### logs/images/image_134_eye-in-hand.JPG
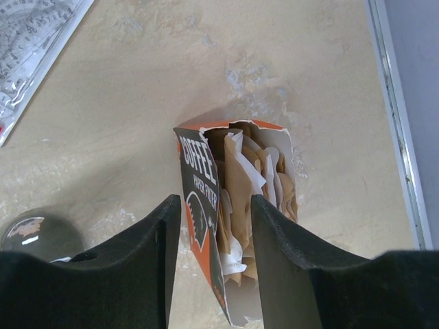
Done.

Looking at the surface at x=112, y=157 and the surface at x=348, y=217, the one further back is the surface at x=348, y=217.
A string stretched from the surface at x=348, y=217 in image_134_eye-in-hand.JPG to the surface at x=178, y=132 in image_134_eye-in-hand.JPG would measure 0.222 metres.
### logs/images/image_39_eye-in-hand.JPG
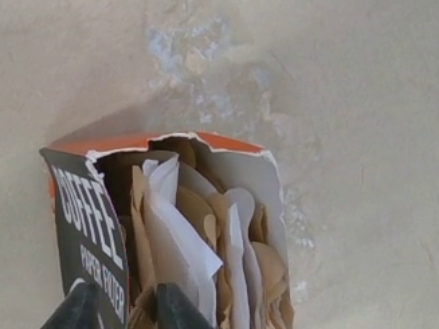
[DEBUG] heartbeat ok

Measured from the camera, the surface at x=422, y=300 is 0.349 metres away.
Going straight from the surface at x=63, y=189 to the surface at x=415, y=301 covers 0.216 metres.
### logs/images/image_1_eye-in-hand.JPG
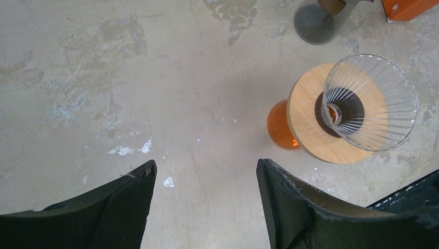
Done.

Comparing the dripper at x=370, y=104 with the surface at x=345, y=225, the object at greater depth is the dripper at x=370, y=104.
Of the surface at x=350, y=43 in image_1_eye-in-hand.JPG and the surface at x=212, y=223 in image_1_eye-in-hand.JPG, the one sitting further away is the surface at x=350, y=43 in image_1_eye-in-hand.JPG.
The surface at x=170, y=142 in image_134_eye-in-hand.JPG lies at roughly 0.304 metres from the camera.
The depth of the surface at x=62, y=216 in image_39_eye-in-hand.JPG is 0.269 metres.
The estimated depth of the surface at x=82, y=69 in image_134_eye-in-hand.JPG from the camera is 0.283 metres.
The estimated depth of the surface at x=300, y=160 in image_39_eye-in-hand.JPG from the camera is 0.322 metres.
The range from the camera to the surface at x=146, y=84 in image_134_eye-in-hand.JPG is 0.293 metres.
